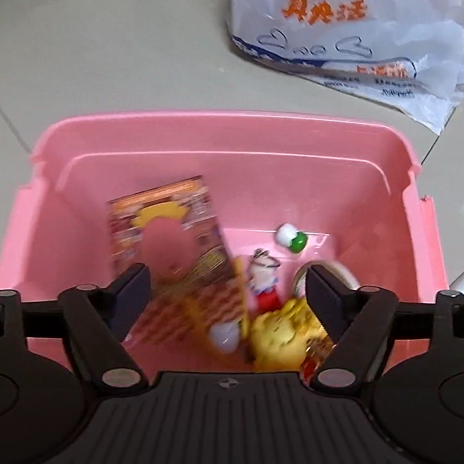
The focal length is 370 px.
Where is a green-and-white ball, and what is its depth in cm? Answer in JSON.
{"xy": [292, 237], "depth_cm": 34.6}
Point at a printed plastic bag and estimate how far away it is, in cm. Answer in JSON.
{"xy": [346, 12], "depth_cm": 38.2}
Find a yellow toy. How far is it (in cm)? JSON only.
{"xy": [282, 332], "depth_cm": 26.5}
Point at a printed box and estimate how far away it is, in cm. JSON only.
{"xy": [164, 219], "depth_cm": 25.9}
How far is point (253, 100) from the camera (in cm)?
47.3
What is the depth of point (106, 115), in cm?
25.1
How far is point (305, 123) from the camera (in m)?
0.25
